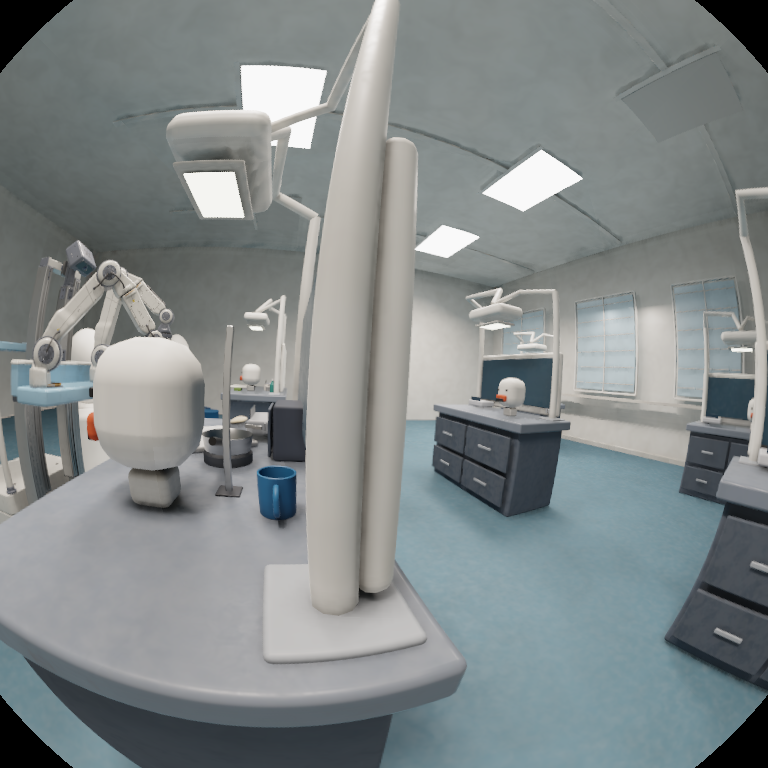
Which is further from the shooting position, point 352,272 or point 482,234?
point 482,234

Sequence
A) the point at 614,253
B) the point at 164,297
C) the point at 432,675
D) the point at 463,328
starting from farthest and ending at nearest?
the point at 463,328 > the point at 164,297 > the point at 614,253 > the point at 432,675

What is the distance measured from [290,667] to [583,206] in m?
5.524

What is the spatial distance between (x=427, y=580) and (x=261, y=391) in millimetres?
3010

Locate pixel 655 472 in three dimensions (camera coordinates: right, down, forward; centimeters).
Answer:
(381.5, 124.4, 281.8)

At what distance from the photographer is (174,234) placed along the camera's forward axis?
4.907 meters

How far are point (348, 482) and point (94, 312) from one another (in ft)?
29.236

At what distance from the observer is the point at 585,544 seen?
1.553 m

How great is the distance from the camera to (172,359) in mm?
424

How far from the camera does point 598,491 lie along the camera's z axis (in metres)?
2.492

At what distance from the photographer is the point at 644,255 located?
12.045 ft

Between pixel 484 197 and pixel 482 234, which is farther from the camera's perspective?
pixel 482 234

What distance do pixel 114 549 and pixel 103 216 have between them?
703.1 centimetres

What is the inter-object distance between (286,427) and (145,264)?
7815 mm

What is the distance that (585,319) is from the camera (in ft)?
16.699

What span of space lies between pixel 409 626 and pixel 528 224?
19.104 ft

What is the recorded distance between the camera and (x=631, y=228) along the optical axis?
345.7 cm

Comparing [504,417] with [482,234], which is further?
[482,234]

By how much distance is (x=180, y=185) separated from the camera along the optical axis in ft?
10.678

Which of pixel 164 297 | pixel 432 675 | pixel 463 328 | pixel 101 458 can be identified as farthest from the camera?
pixel 463 328

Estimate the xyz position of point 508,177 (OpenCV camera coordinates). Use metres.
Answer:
(1.710, -2.837, 3.157)

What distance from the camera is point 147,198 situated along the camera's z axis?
332.7 centimetres

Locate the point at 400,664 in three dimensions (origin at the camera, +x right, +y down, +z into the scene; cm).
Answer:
(1.7, 28.6, 20.8)
